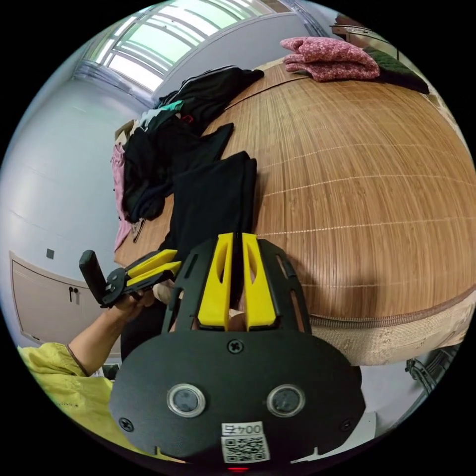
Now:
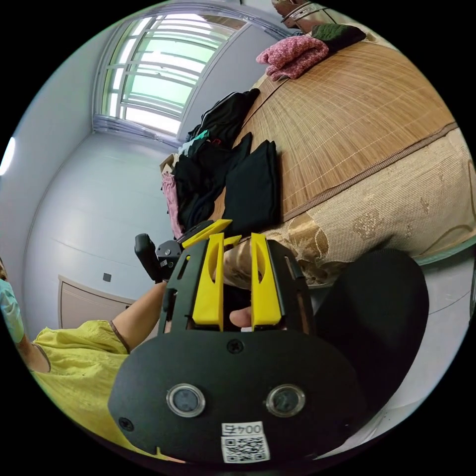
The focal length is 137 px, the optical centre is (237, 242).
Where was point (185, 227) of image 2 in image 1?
[129, 214]
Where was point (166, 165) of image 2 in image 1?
[122, 133]
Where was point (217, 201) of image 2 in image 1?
[168, 200]
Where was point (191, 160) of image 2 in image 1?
[147, 137]
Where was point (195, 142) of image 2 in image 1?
[161, 113]
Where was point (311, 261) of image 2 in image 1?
hidden
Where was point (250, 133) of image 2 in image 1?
[231, 124]
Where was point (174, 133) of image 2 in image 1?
[152, 91]
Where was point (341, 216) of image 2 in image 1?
hidden
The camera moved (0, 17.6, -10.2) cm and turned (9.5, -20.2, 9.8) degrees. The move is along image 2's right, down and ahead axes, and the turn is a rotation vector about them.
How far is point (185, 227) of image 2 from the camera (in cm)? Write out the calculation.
In image 1: (129, 214)
Lens distortion: too large to triangulate
Estimated depth ≈ 103.9 cm
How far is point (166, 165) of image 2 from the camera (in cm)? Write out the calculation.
In image 1: (122, 133)
Lens distortion: too large to triangulate
Estimated depth ≈ 97.2 cm
